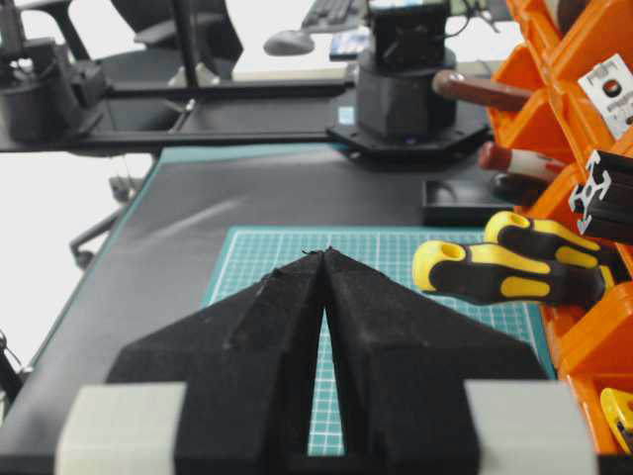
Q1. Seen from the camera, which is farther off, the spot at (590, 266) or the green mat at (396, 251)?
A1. The green mat at (396, 251)

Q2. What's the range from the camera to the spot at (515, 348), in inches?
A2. 3.0 inches

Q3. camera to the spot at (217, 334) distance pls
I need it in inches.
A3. 3.3 inches

